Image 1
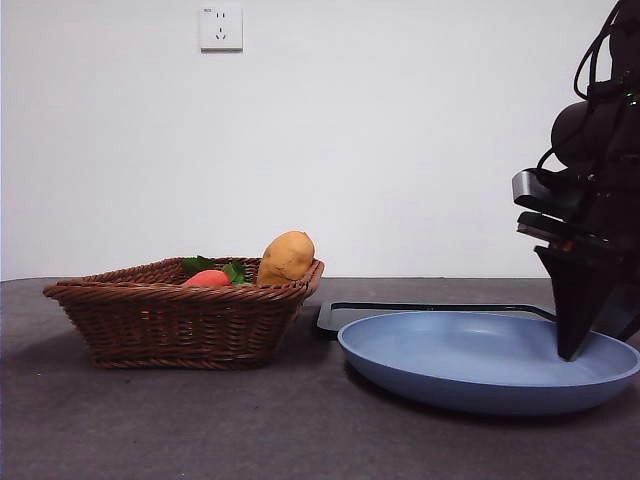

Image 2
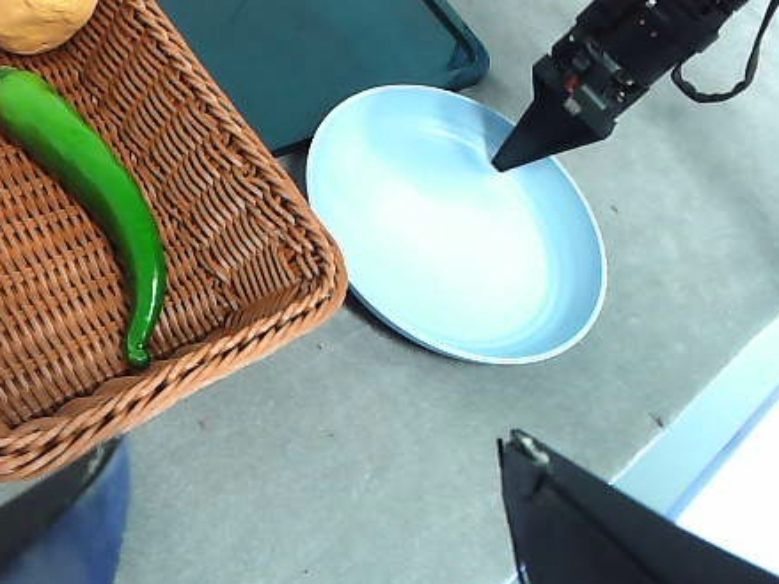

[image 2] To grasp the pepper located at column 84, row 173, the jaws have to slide left.
